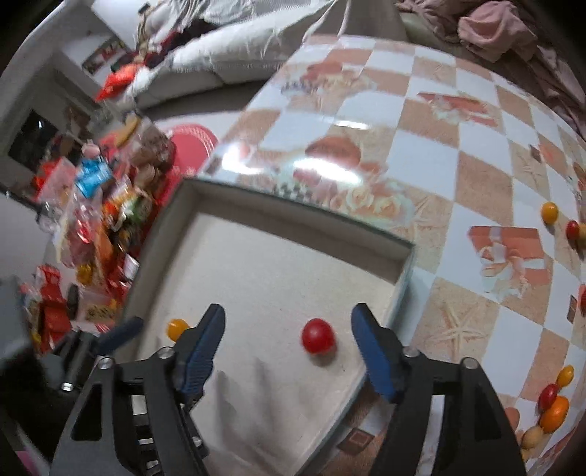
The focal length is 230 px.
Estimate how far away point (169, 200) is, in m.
0.193
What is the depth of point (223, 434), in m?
0.141
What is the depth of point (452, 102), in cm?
16.6
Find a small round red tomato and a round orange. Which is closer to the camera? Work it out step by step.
Small round red tomato: pixel (318, 339), depth ~ 13.0 cm
Round orange: pixel (175, 326), depth ~ 16.4 cm
Comparison: 13.0 < 16.4
Closer: small round red tomato
